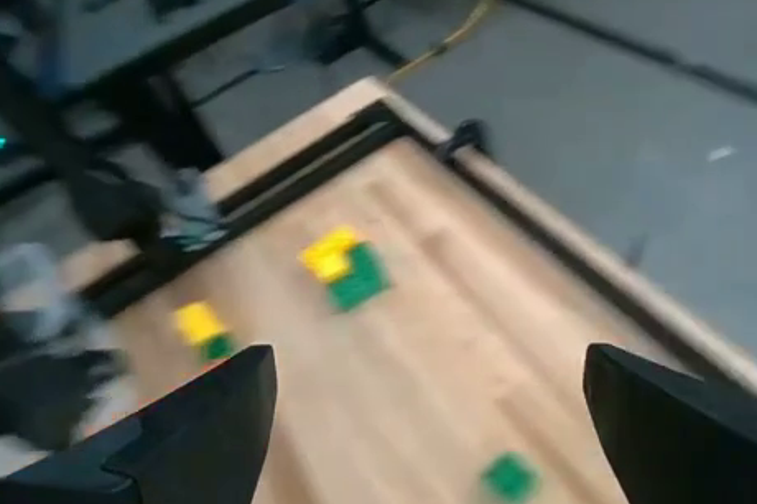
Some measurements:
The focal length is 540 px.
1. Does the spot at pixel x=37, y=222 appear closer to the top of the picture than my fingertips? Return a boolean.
True
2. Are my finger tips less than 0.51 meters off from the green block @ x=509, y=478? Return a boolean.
True
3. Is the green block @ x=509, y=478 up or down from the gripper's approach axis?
Down
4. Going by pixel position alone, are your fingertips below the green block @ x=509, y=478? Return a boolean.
False
